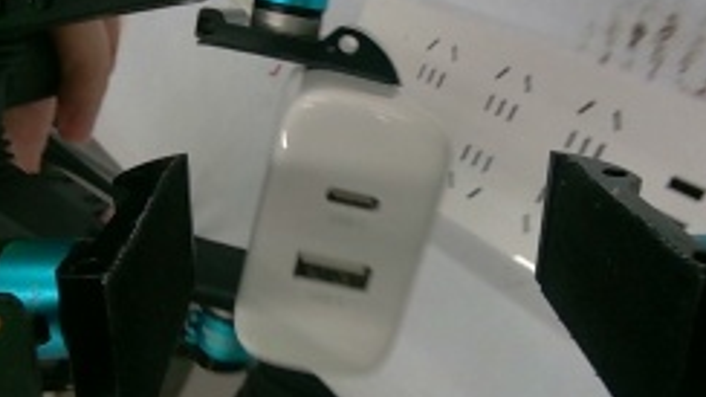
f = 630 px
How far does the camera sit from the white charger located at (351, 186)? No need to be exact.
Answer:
13 cm or so.
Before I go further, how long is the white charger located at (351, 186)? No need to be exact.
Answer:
Approximately 6 cm.
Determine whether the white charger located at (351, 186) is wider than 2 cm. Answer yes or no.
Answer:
yes
